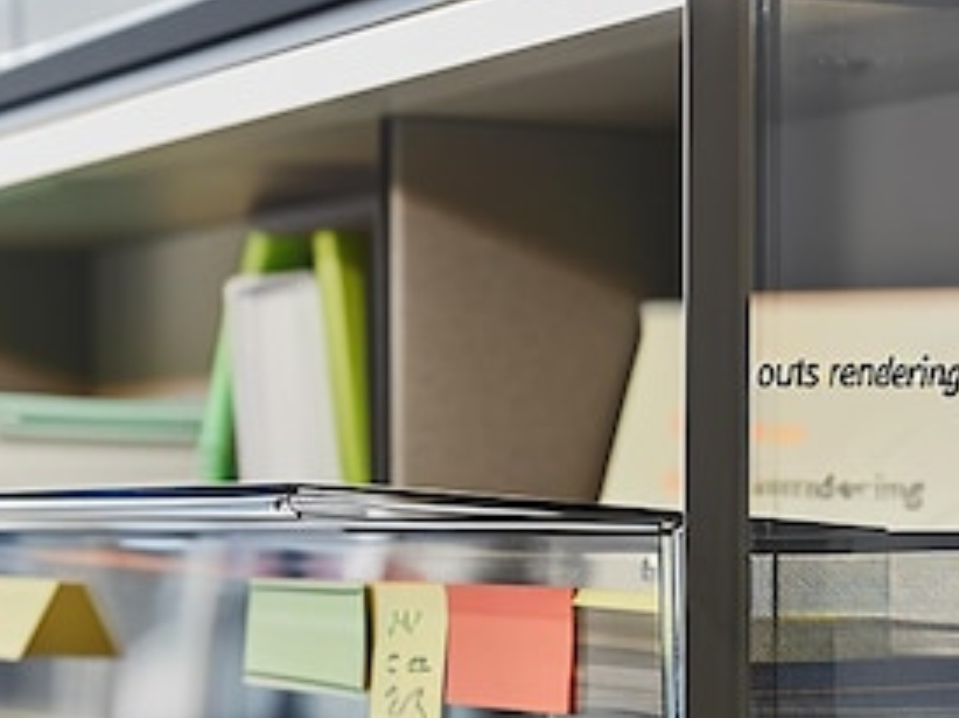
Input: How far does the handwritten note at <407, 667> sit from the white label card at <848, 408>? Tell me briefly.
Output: Around 33 cm.
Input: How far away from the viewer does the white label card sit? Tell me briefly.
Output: Roughly 211 cm.
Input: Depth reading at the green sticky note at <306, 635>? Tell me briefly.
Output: 247 cm from the camera.
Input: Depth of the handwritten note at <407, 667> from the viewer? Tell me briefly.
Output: 237 cm, roughly.
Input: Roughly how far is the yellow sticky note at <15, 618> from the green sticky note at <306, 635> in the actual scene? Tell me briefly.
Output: About 33 cm, straight-line.
